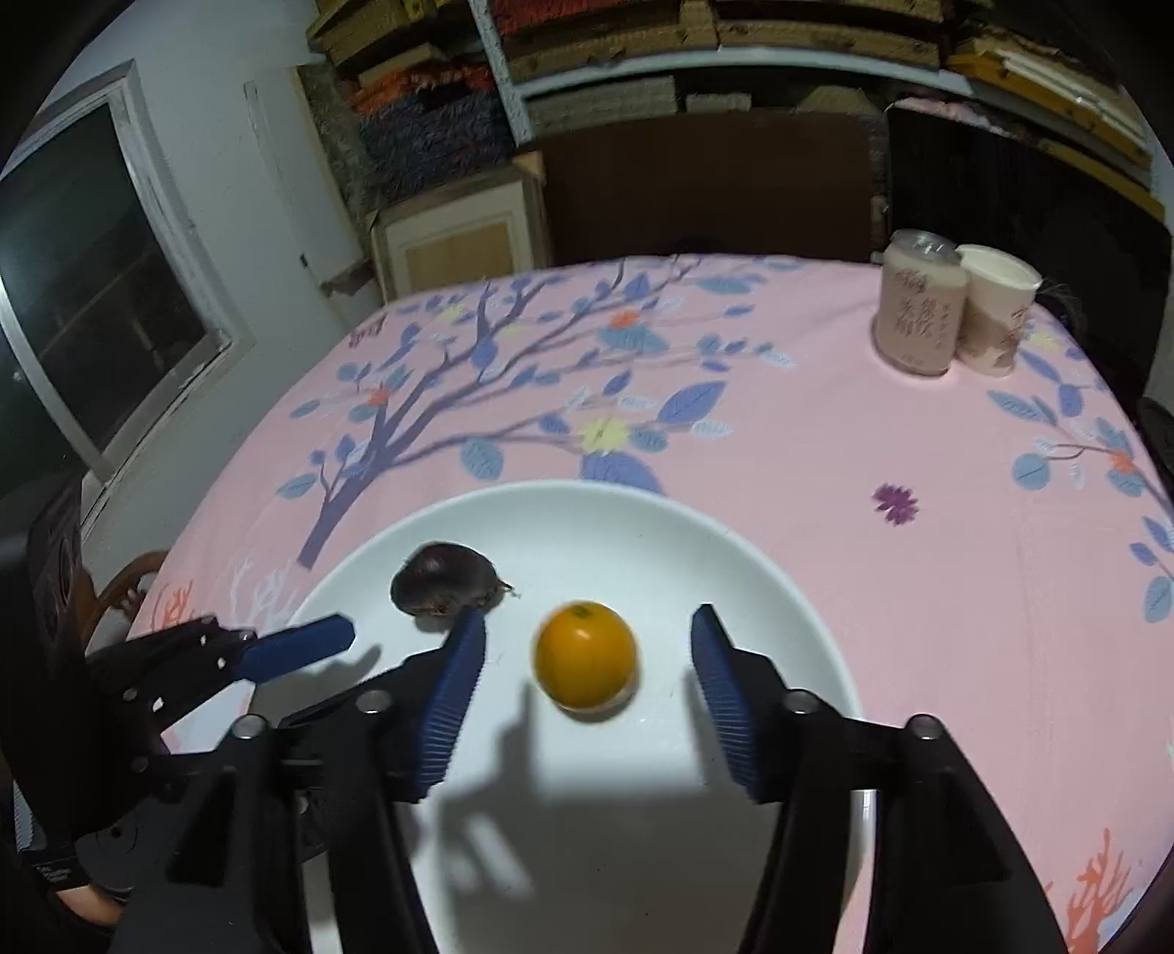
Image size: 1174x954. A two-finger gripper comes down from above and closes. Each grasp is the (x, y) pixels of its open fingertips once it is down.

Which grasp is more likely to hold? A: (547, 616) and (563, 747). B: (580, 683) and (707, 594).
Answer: A

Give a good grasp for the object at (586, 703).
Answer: [[528, 714], [655, 623]]

